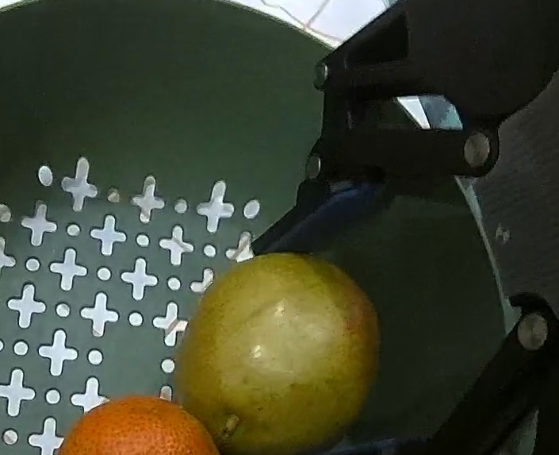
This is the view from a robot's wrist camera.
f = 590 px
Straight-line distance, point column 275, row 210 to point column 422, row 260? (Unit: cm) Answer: approximately 6.3 centimeters
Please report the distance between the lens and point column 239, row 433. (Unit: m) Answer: approximately 0.156 meters
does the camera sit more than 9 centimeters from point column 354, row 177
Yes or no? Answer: yes
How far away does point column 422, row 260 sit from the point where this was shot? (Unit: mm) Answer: approximately 192 millimeters
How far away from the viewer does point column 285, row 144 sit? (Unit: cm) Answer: approximately 21.1 centimeters
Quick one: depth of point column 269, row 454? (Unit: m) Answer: approximately 0.159 meters
